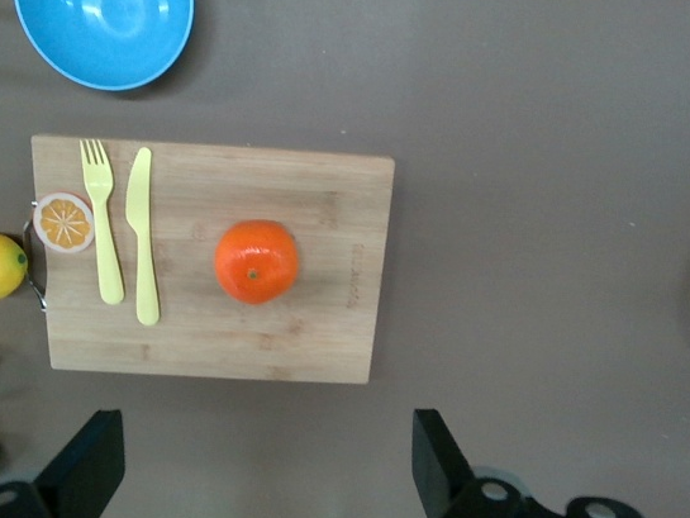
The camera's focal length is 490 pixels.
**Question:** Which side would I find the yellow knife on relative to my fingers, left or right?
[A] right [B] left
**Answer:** [B] left

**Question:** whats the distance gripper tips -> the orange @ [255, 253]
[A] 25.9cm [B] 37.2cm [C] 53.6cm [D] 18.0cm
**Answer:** [A] 25.9cm

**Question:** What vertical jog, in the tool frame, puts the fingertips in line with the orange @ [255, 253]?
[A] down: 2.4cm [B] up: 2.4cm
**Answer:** [B] up: 2.4cm

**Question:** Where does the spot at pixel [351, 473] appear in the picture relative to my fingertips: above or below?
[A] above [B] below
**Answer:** [B] below

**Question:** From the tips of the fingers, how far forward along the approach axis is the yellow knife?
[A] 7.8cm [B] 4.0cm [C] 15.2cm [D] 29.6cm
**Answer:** [D] 29.6cm

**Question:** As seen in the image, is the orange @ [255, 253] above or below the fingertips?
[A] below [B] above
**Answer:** [B] above

